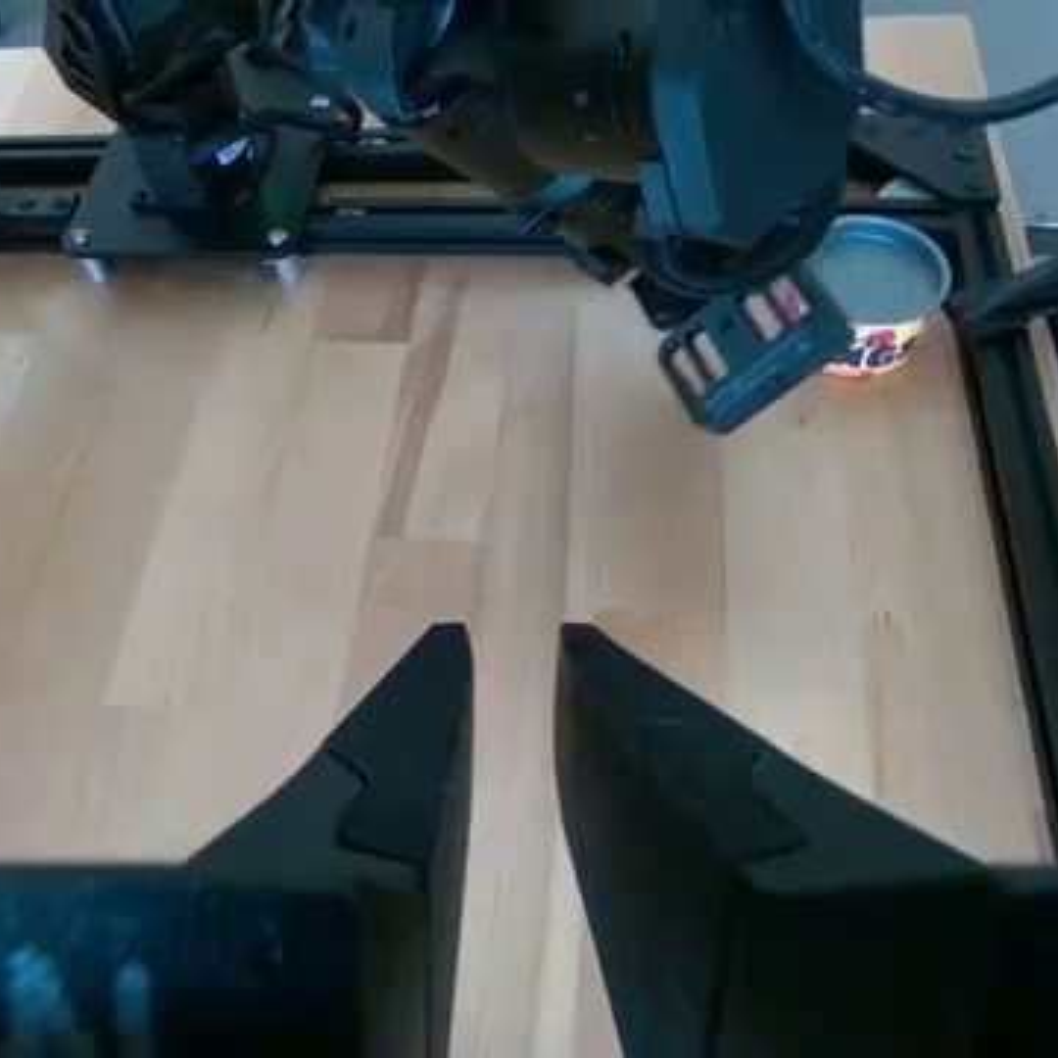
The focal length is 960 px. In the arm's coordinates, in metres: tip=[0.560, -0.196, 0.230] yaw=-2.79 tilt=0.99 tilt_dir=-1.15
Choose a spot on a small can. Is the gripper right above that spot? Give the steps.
Small can: at (877, 263)
Spot straight below the gripper: (545, 1009)
Error right in the picture ≈ 0.161 m
Error up in the picture ≈ 0.272 m
Picture right, in the arm's axes = (cos(yaw), sin(yaw)) = (cos(-2.79), sin(-2.79)) = (-0.939, -0.344)
Picture up, in the arm's axes = (-sin(yaw), cos(yaw)) = (0.344, -0.939)
Move = error right * picture right + error up * picture up = 0.161 * (-0.939, -0.344) + 0.272 * (0.344, -0.939) = (-0.058, -0.311) m
Goal = tip + move = (0.560, -0.196) + (-0.058, -0.311) = (0.502, -0.507) m
Distance to move = sqrt((-0.058)^2 + (-0.311)^2) = 0.316 m
Lined up (within 0.02 m)? 0.316 >= 0.02, so no
